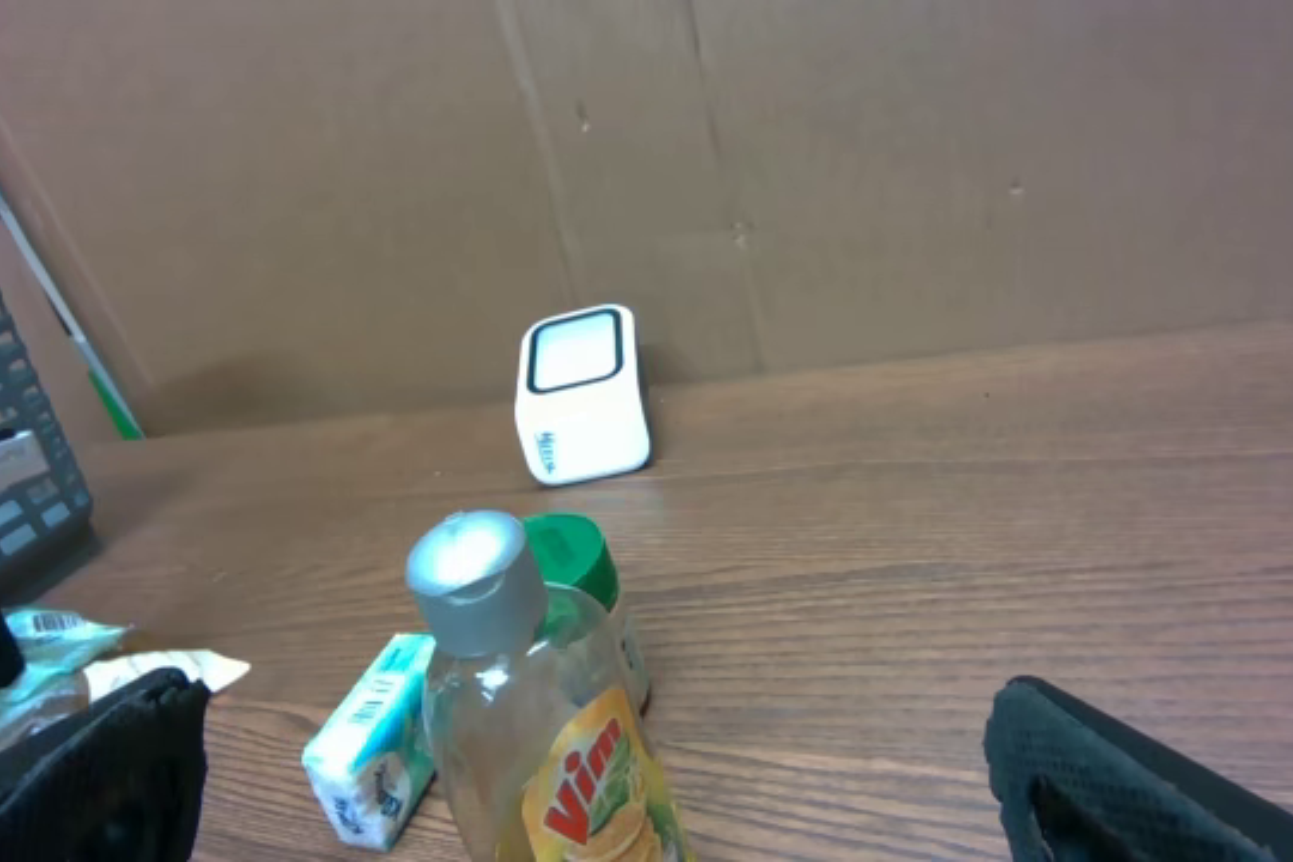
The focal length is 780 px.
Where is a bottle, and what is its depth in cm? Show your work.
Pixel: (559, 793)
Edge pixels: (430, 738), (622, 670)
Apparent size = √((622 - 430)² + (738 - 670)²) = 204 px
Real size ≈ 5.3 cm
Distance = focal length × real size / apparent size = 780 × 5.3 / 204 = 20.3 cm
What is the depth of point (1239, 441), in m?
0.401
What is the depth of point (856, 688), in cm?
32.4
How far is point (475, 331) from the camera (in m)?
0.725
